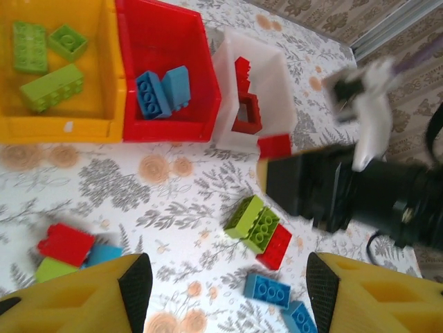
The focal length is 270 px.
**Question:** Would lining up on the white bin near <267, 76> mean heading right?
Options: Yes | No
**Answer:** Yes

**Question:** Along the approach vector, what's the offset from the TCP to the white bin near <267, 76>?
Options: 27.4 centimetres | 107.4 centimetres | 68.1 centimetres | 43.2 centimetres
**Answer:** 43.2 centimetres

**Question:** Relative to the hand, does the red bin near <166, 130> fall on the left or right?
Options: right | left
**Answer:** left

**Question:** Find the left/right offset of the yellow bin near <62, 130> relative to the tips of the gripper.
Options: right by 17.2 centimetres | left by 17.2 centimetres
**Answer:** left by 17.2 centimetres

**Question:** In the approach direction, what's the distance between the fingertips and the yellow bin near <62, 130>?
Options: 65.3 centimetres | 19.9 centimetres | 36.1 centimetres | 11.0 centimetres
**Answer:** 19.9 centimetres

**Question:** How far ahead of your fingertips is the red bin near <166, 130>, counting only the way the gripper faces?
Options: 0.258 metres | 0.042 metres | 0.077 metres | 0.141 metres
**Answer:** 0.258 metres

